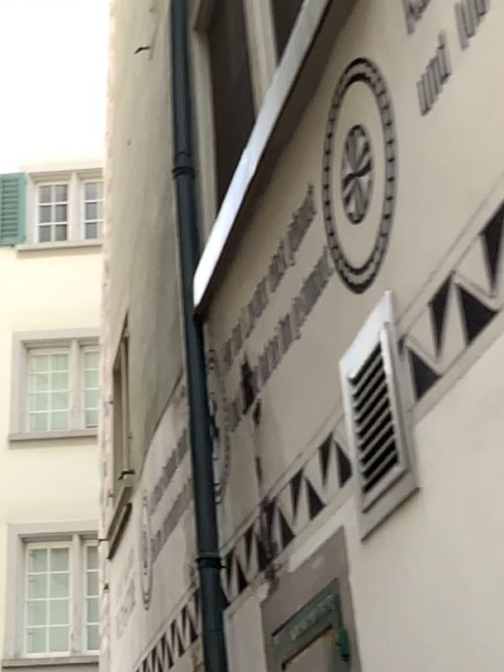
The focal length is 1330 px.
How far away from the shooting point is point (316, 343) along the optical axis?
4.46 meters

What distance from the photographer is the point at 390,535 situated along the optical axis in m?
3.76

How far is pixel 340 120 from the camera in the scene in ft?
13.5

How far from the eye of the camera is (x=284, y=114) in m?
4.80

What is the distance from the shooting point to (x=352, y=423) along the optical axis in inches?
156

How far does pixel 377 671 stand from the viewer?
3.86 metres

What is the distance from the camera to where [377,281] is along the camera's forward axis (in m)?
3.82

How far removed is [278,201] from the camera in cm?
493
